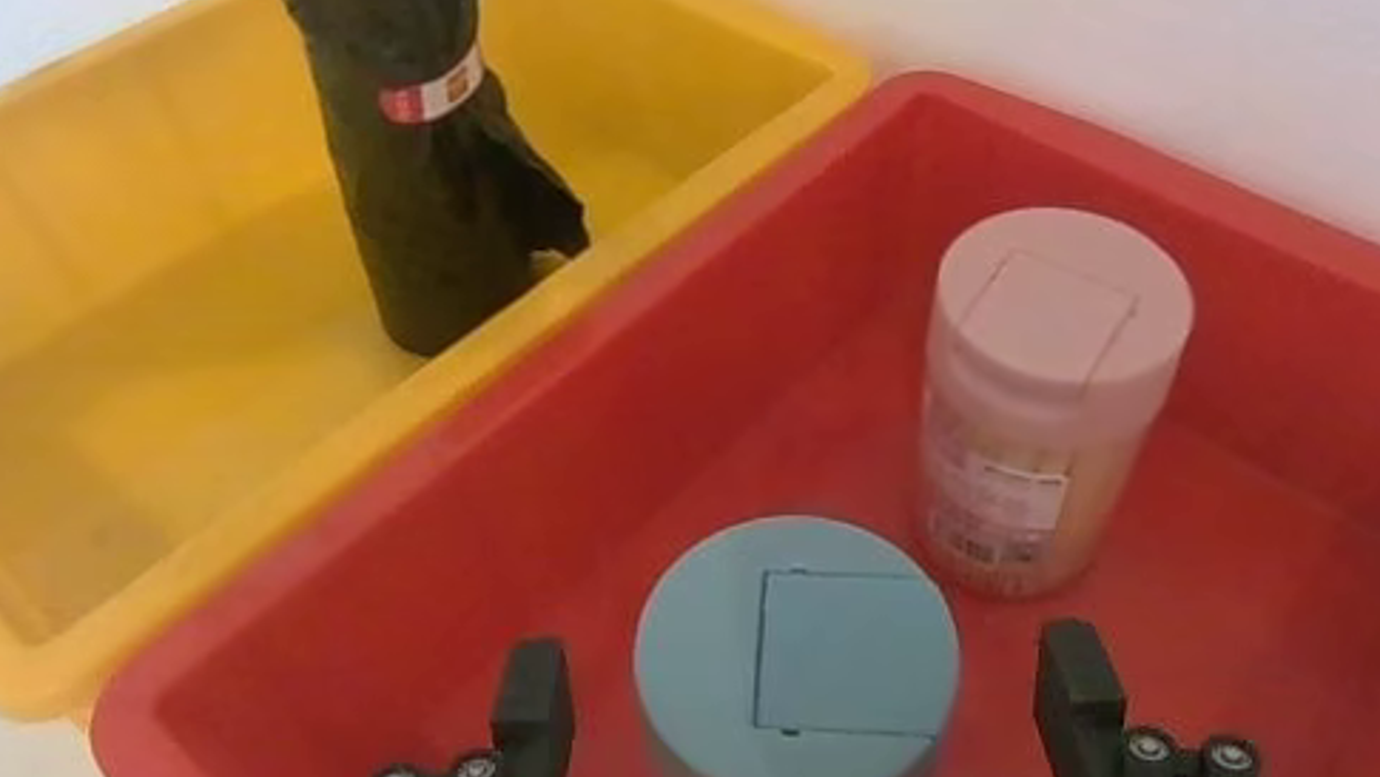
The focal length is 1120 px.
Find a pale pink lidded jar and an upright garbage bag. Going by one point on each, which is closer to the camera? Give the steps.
Pale pink lidded jar: at (1048, 399), depth: about 20.9 cm
Upright garbage bag: at (382, 64), depth: about 24.3 cm
Compare the depths: 20.9 < 24.3
Closer: pale pink lidded jar
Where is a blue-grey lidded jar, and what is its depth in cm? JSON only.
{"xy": [795, 695], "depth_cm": 16.3}
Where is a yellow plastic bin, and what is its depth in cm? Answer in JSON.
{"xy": [101, 305], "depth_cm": 33.4}
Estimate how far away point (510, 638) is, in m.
0.26
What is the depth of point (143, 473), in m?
0.30
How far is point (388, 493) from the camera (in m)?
0.20
